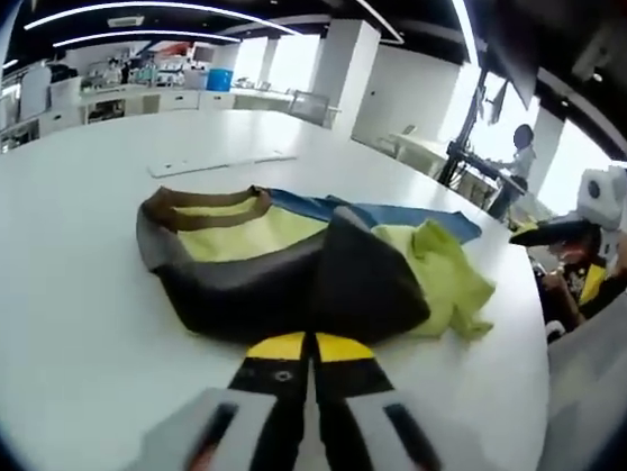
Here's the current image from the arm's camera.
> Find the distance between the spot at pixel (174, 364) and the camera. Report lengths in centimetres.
About 11.1 cm.
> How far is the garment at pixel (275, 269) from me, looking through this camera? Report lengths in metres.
Estimated at 0.135 m.
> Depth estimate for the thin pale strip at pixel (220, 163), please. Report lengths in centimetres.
About 35.9 cm.
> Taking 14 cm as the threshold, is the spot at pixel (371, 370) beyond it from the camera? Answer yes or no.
no
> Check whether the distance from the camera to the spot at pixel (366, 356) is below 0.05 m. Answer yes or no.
no
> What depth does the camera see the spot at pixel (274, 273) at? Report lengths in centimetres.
About 13.3 cm from the camera.
